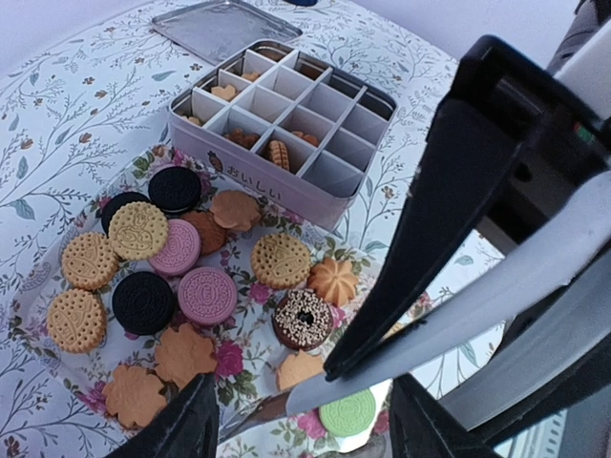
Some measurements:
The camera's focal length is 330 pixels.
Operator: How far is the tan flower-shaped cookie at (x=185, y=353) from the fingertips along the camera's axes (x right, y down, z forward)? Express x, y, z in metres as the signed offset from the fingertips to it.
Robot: [-0.078, 0.033, 0.101]
